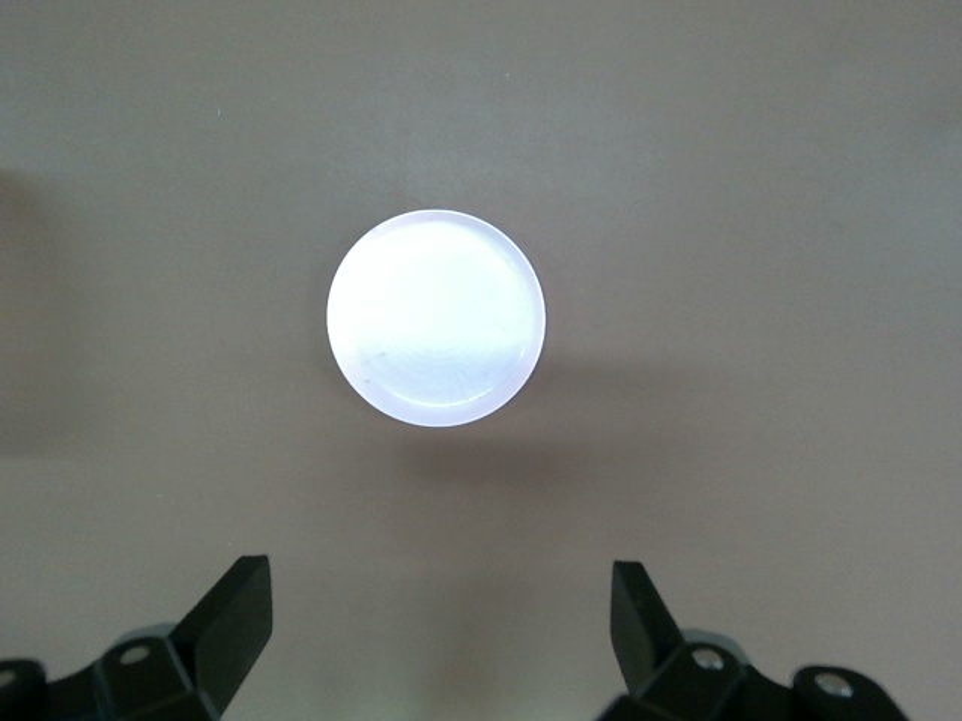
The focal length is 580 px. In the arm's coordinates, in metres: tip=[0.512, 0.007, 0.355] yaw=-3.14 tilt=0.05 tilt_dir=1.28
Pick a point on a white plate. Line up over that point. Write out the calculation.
White plate: at (436, 301)
Going straight down, the gripper lands at: (474, 365)
Offset right in the picture ~ -0.032 m
Offset up in the picture ~ 0.057 m
Picture right, in the arm's axes = (cos(yaw), sin(yaw)) = (cos(-3.14), sin(-3.14)) = (-1.000, -0.002)
Picture up, in the arm's axes = (-sin(yaw), cos(yaw)) = (0.002, -1.000)
Move = offset right * picture right + offset up * picture up = -0.032 * (-1.000, -0.002) + 0.057 * (0.002, -1.000) = (0.032, -0.057) m
New position = tip + move = (0.512, 0.007) + (0.032, -0.057) = (0.544, -0.050) m
Length of the move = sqrt(0.032**2 + (-0.057)**2) = 0.065 m
Lined up to begin with (within 0.02 m)? 0.065 >= 0.02, so no
